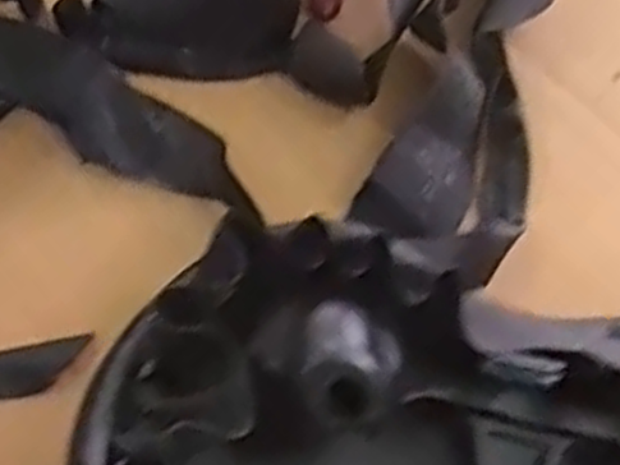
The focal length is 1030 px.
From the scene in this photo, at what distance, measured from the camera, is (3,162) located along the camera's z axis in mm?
285

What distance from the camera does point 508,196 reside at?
294 mm

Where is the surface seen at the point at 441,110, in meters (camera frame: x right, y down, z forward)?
(0.037, -0.034, 0.293)

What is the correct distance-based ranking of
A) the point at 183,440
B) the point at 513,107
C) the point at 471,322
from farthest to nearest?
the point at 513,107 → the point at 471,322 → the point at 183,440

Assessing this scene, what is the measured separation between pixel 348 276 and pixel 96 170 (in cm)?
10.3

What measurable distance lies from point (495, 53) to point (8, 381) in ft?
0.553

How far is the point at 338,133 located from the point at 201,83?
43mm

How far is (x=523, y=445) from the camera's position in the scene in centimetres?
22.6

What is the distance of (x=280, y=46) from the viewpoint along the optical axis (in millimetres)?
304

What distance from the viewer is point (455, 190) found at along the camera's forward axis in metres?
0.292

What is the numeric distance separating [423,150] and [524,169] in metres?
0.031

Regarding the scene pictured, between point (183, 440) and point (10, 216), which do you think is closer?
point (183, 440)

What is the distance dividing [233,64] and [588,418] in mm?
145

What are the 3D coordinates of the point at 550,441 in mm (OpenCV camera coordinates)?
(51, 45, 226)

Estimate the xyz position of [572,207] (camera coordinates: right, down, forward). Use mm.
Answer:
(73, -7, 298)

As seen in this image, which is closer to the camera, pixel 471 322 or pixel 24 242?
pixel 471 322

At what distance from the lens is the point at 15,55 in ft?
0.948

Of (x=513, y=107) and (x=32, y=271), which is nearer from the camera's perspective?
(x=32, y=271)

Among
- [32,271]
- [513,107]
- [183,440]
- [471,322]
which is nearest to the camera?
[183,440]

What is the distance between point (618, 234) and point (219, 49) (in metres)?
0.126

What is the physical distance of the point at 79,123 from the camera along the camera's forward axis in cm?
28.8

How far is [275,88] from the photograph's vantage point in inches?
11.97

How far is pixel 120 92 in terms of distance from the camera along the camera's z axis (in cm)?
29.2
